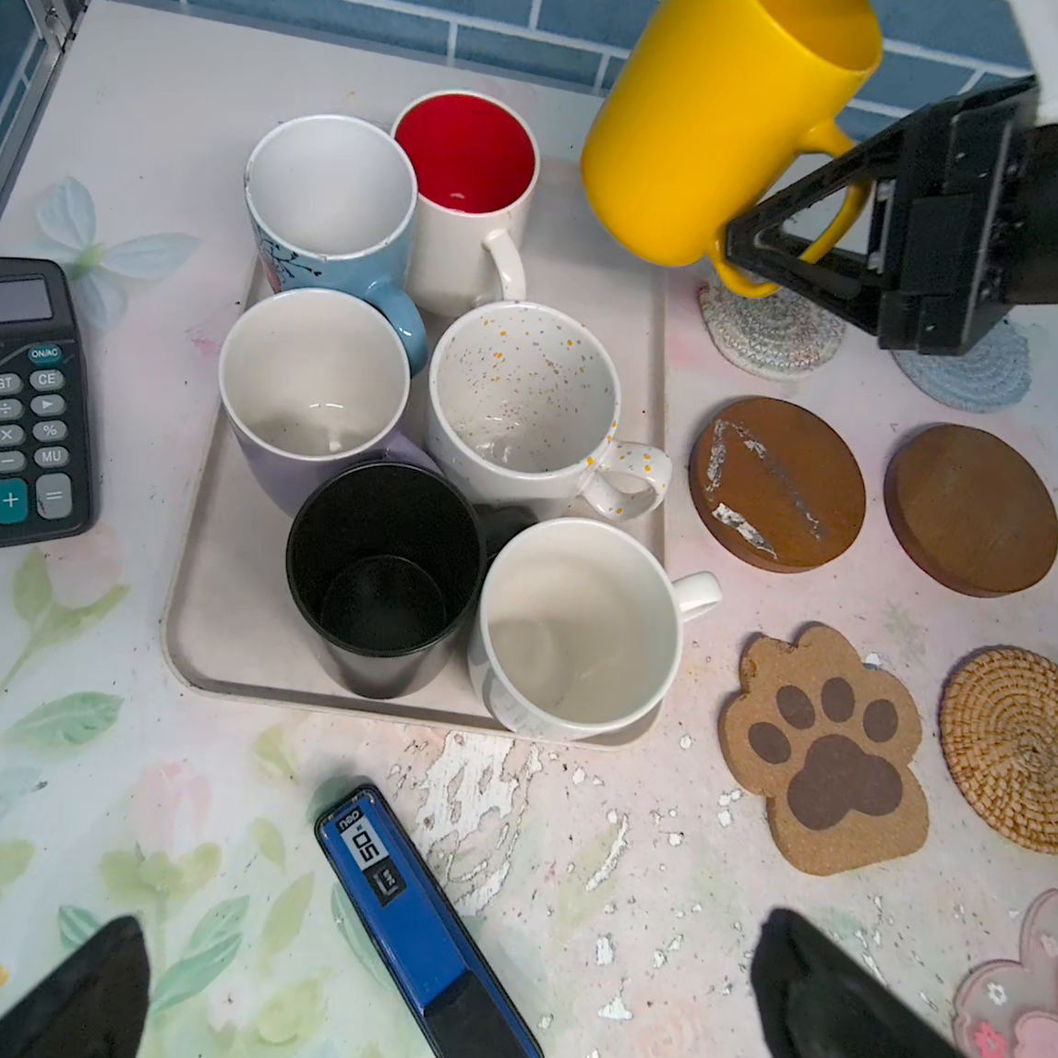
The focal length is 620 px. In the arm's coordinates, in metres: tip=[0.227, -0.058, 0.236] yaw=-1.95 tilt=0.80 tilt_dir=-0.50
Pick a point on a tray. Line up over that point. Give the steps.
Tray: at (210, 647)
Where the gripper would land: (387, 853)
Offset right in the image ≈ -0.094 m
Offset up in the image ≈ 0.094 m
Image right, in the arm's axes = (cos(yaw), sin(yaw)) = (cos(-1.95), sin(-1.95)) = (-0.370, -0.929)
Image up, in the arm's axes = (-sin(yaw), cos(yaw)) = (0.929, -0.370)
Move = offset right · image right + offset up · image up = -0.094 · (-0.370, -0.929) + 0.094 · (0.929, -0.370) = (0.122, 0.053) m
Target = tip + move = (0.227, -0.058) + (0.122, 0.053) = (0.349, -0.005) m
Length of the move = √(0.122² + 0.053²) = 0.133 m
Already lined up (within 0.02 m)? 0.133 ≥ 0.02, so no
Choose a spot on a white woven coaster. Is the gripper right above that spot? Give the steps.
White woven coaster: at (769, 338)
Where the gripper would land: (387, 853)
Offset right in the image ≈ 0.256 m
Offset up in the image ≈ 0.300 m
Image right, in the arm's axes = (cos(yaw), sin(yaw)) = (cos(-1.95), sin(-1.95)) = (-0.370, -0.929)
Image up, in the arm's axes = (-sin(yaw), cos(yaw)) = (0.929, -0.370)
Move = offset right · image right + offset up · image up = 0.256 · (-0.370, -0.929) + 0.300 · (0.929, -0.370) = (0.184, -0.349) m
Target = tip + move = (0.227, -0.058) + (0.184, -0.349) = (0.411, -0.407) m
Length of the move = √(0.184² + (-0.349)²) = 0.395 m
Lined up (within 0.02 m)? 0.395 ≥ 0.02, so no
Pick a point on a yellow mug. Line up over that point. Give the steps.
Yellow mug: at (709, 121)
Where the gripper would land: (387, 853)
Offset right in the image ≈ 0.110 m
Offset up in the image ≈ 0.246 m
Image right, in the arm's axes = (cos(yaw), sin(yaw)) = (cos(-1.95), sin(-1.95)) = (-0.370, -0.929)
Image up, in the arm's axes = (-sin(yaw), cos(yaw)) = (0.929, -0.370)
Move = offset right · image right + offset up · image up = 0.110 · (-0.370, -0.929) + 0.246 · (0.929, -0.370) = (0.188, -0.193) m
Target = tip + move = (0.227, -0.058) + (0.188, -0.193) = (0.415, -0.251) m
Length of the move = √(0.188² + (-0.193)²) = 0.269 m
Already lined up (within 0.02 m)? 0.269 ≥ 0.02, so no
